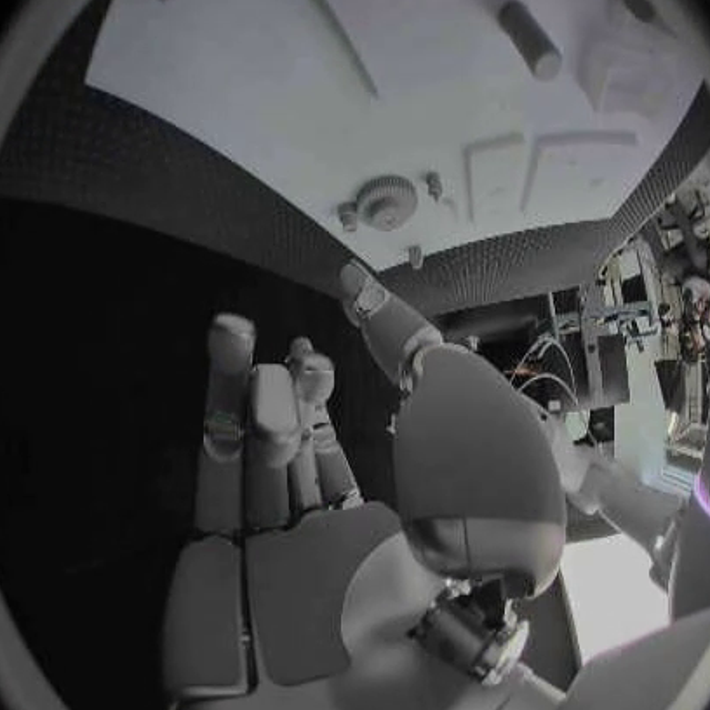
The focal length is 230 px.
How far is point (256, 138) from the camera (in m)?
0.123
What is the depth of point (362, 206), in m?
0.200
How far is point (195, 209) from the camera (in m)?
0.171
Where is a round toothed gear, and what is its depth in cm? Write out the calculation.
Location: (387, 204)
Endpoints: (387, 176), (387, 230)
Span in pixels = 230 - 176 = 54 px
Physical span ≈ 4.5 cm
Distance from the camera = focal length × physical span / span in pixels = 230 × 4.5 / 54 = 19.2 cm
